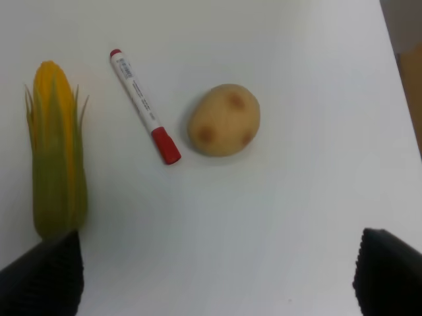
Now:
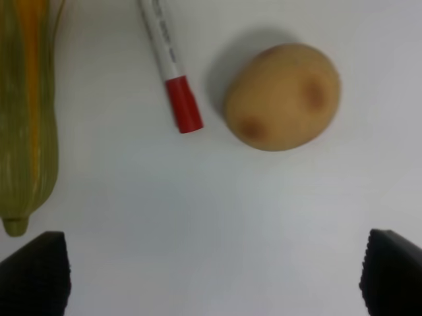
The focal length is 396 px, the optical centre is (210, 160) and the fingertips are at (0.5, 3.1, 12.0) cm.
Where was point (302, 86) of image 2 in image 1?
[227, 98]
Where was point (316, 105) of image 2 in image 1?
[239, 107]
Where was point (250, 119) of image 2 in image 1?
[203, 128]
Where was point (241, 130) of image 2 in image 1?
[199, 138]
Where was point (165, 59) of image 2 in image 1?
[148, 119]
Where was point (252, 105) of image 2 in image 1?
[202, 119]
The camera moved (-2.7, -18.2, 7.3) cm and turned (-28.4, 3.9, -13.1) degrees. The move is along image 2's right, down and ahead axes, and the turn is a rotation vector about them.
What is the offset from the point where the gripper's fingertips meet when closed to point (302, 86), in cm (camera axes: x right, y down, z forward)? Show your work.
Same point in image 1: (227, 98)
Lens distortion: small
Without the rotation = (227, 98) rotated by (28.4, -3.9, 13.1) degrees = (244, -135)
Shift in y = -135 - 86 = -221 px
Pixels from centre = -135 - 160 = -295 px
Depth = (focal length · move down - pixels from centre · move ahead) / shift = (396 · (-18.2) - (-295) · 7.3) / (-221) = (-7207.2 - (-2153.5)) / (-221) = -5053.7 / (-221) = 22.9 cm
Right of the camera = (x - centre x) · depth / focal length = (302 - 210) · 22.9 / 396 = 5.3 cm
Down from the camera = (y - centre y) · depth / focal length = (86 - 160) · 22.9 / 396 = -4.3 cm
From the fingertips = (right, down, depth) - fingertips = (5.3, -4.3, 22.9) - (0.5, 3.1, 12.0) = (4.8, -7.4, 10.9) cm
Between the fingers? no
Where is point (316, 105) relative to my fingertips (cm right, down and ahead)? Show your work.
Same point in image 1: (239, 107)
Lens distortion: small
Without the rotation = (239, 107) rotated by (28.4, -3.9, 13.1) degrees = (255, -118)
Shift in y = -118 - 105 = -223 px
Pixels from centre = -118 - 160 = -278 px
Depth = (focal length · move down - pixels from centre · move ahead) / shift = (396 · (-18.2) - (-278) · 7.3) / (-223) = (-7207.2 - (-2029.4)) / (-223) = -5177.8 / (-223) = 23.2 cm
Right of the camera = (x - centre x) · depth / focal length = (316 - 210) · 23.2 / 396 = 6.2 cm
Down from the camera = (y - centre y) · depth / focal length = (105 - 160) · 23.2 / 396 = -3.2 cm
From the fingertips = (right, down, depth) - fingertips = (6.2, -3.2, 23.2) - (0.5, 3.1, 12.0) = (5.7, -6.3, 11.2) cm
Between the fingers? no
